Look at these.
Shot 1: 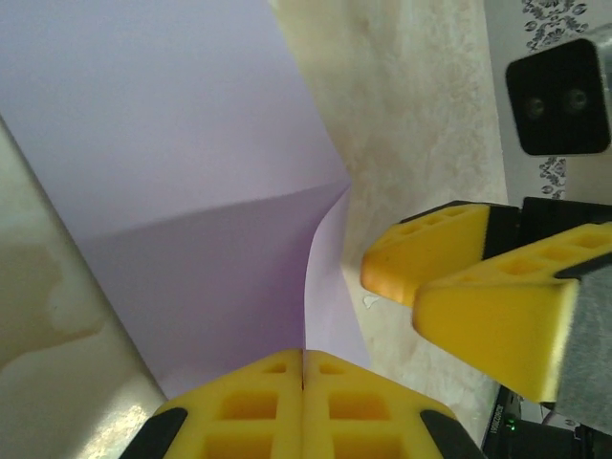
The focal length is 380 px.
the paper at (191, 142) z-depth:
12 cm
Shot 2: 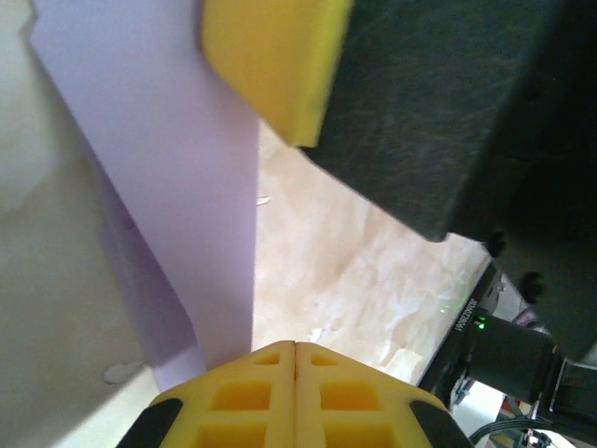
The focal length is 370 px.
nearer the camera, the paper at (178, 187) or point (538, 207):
point (538, 207)
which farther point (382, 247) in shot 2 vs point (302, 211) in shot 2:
point (382, 247) in shot 2
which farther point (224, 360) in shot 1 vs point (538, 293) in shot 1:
point (224, 360) in shot 1
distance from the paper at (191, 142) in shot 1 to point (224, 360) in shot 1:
7 cm
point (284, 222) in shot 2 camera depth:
12 cm
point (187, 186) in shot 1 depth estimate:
11 cm
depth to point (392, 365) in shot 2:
23 cm
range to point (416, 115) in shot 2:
6 cm
